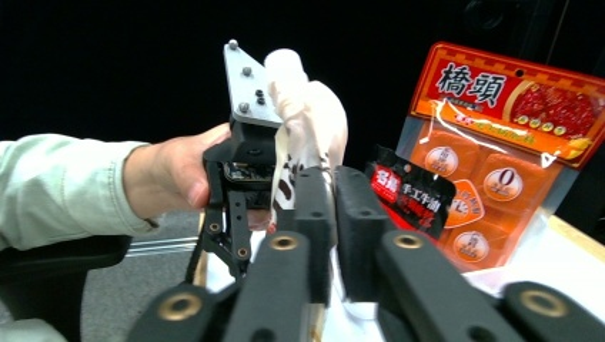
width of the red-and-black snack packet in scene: 58 mm
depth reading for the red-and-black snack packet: 315 mm
